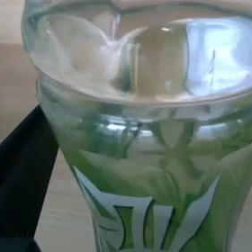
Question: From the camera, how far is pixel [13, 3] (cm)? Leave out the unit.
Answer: 46.9

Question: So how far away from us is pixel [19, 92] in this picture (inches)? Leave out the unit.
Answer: 14.6

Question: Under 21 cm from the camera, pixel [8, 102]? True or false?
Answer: false

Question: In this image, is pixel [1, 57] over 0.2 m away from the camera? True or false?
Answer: true

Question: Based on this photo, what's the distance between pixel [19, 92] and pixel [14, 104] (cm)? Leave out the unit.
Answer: 2.5

